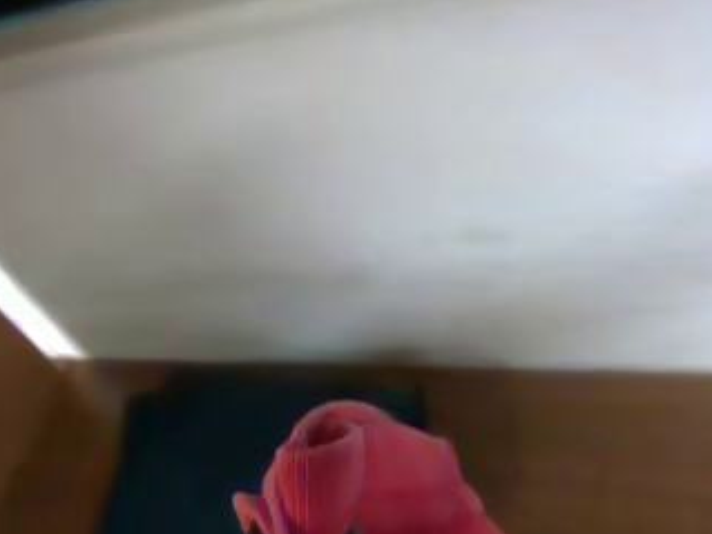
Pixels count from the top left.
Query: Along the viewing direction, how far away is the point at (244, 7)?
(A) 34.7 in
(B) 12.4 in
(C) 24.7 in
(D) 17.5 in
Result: D
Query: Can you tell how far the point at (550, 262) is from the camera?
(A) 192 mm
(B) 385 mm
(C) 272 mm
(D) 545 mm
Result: D
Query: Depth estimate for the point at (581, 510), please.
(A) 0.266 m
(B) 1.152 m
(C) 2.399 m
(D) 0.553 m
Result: D
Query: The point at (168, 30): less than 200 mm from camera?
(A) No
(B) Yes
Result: A
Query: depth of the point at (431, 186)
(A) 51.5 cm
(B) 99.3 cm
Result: A
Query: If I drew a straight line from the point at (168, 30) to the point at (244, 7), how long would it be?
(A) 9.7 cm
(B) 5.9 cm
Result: B
